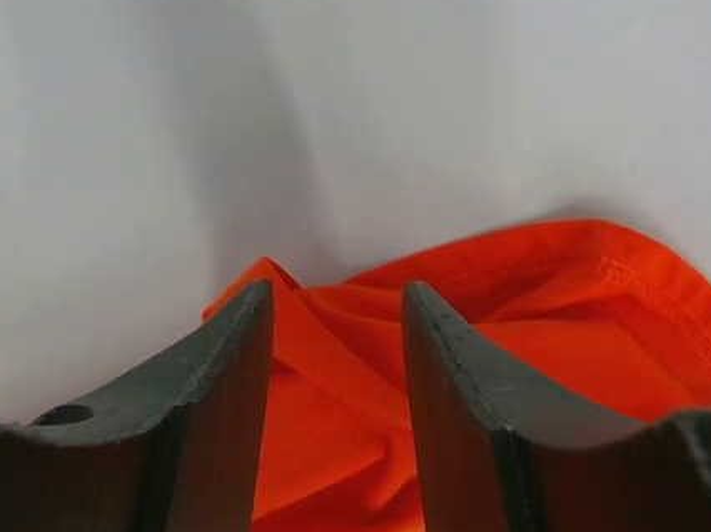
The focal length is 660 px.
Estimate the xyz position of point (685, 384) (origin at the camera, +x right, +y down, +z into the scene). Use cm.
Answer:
(10.8, 3.9, 21.7)

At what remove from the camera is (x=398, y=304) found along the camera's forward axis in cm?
20.7

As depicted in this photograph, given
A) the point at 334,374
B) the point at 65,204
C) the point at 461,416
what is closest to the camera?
the point at 461,416

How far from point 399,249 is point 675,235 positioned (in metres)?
0.093

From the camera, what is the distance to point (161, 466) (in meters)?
0.062

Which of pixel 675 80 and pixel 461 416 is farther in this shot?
pixel 675 80

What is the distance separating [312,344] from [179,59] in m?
0.105

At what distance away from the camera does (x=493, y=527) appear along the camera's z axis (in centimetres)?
6.3

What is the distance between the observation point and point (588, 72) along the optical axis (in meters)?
0.213

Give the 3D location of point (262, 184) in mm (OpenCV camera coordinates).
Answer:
(-31, -28, 218)

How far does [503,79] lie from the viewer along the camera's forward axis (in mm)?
213

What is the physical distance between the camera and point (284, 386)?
20.0 centimetres

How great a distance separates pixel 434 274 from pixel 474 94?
0.201 ft

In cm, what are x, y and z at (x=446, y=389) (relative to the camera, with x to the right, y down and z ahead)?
(1.2, 1.6, 8.9)

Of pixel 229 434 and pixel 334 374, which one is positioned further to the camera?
pixel 334 374

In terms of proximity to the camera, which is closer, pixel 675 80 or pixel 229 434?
pixel 229 434

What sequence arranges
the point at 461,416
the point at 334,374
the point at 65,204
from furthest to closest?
the point at 65,204 → the point at 334,374 → the point at 461,416

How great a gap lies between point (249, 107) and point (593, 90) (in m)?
0.114

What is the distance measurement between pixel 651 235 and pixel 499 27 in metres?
0.086

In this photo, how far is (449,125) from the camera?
21.5 cm

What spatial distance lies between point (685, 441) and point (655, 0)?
215 mm

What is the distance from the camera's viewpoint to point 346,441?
201mm

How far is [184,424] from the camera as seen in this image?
71mm
